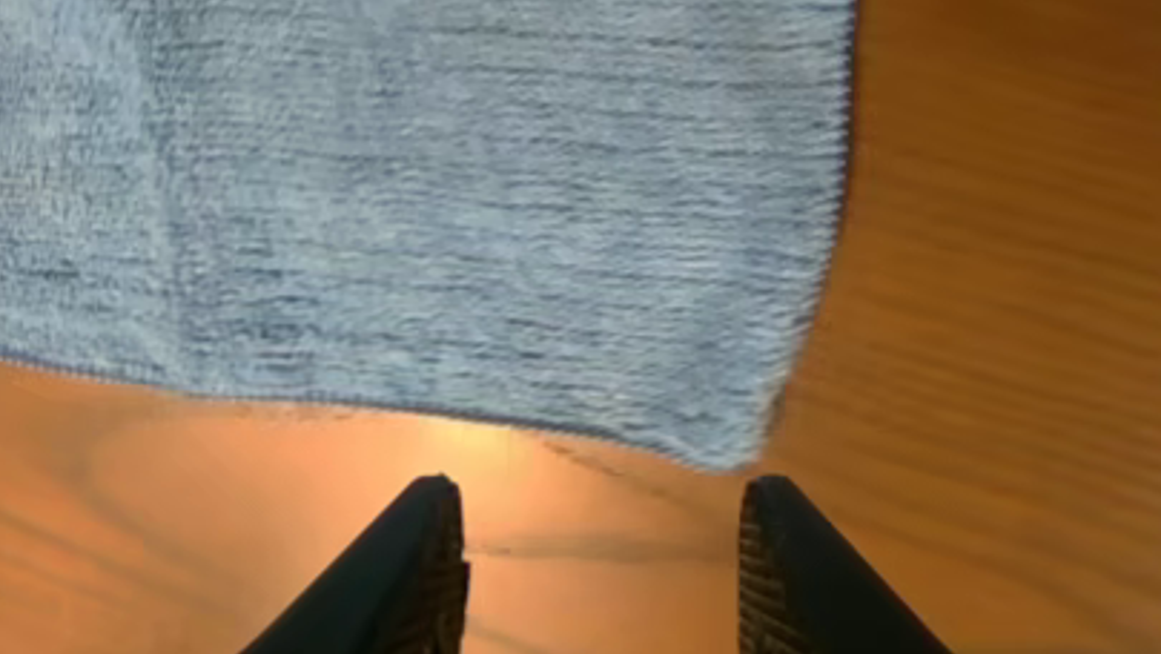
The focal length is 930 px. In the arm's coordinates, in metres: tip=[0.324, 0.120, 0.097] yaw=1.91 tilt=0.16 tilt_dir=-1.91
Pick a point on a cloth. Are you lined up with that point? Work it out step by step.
Cloth: pixel (268, 27)
Going straight down, the gripper lands at: (659, 205)
Error right in the picture ≈ -0.085 m
Error up in the picture ≈ 0.036 m
Picture right, in the arm's axes = (cos(yaw), sin(yaw)) = (cos(1.91), sin(1.91)) = (-0.333, 0.943)
Picture up, in the arm's axes = (-sin(yaw), cos(yaw)) = (-0.943, -0.333)
Move = error right × picture right + error up × picture up = -0.085 × (-0.333, 0.943) + 0.036 × (-0.943, -0.333) = (-0.006, -0.092) m
New position = tip + move = (0.324, 0.120) + (-0.006, -0.092) = (0.318, 0.028) m
Length of the move = √((-0.006)² + (-0.092)²) = 0.092 m
Lined up (within 0.02 m)? 0.092 ≥ 0.02, so no
